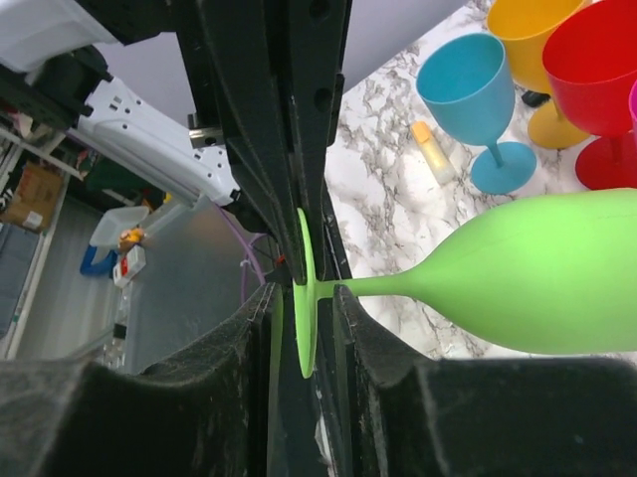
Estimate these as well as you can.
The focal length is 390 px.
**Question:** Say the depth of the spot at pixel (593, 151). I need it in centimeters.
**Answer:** 41 centimeters.

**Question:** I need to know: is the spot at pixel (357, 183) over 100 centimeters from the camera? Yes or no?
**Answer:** No.

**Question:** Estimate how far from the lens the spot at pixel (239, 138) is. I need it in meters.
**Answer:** 0.18 meters.

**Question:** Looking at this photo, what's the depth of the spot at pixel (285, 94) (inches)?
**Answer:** 6 inches.

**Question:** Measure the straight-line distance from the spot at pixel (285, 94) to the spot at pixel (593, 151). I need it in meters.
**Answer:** 0.41 meters.

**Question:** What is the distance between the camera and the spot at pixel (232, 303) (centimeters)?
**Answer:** 66 centimeters.

